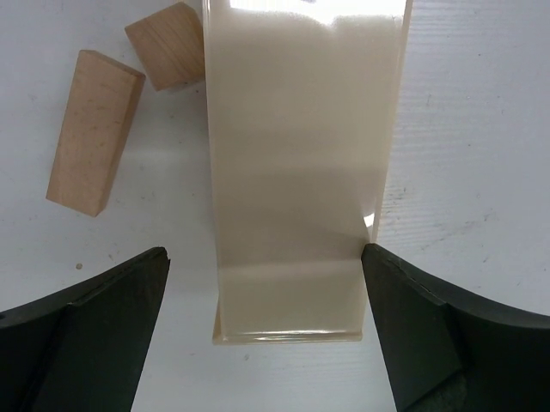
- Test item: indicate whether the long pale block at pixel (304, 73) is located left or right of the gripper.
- Right
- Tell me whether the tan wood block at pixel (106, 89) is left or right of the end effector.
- Left
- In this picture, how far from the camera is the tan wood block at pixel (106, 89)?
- 17.4 centimeters
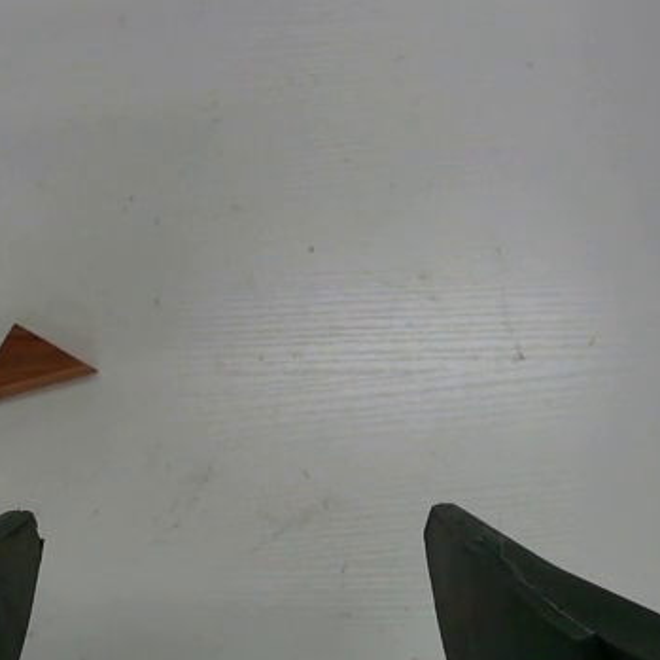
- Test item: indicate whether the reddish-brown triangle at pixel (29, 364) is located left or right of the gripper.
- Left
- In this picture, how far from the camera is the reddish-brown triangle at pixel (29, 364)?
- 37.3 centimeters
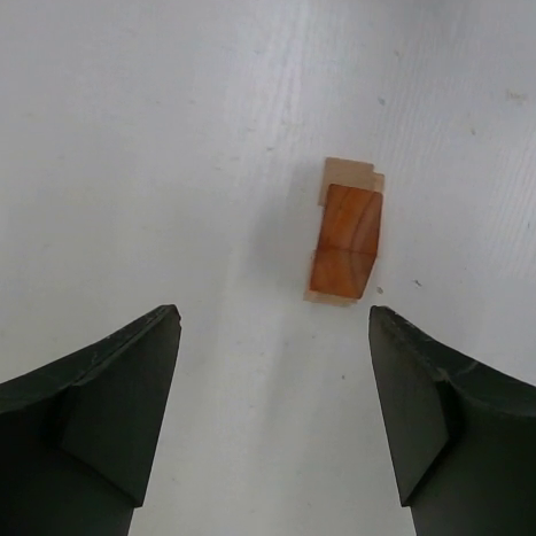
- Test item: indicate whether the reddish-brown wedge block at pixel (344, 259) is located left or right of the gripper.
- Right
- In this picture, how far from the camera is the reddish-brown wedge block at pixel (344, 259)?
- 24.3 centimeters
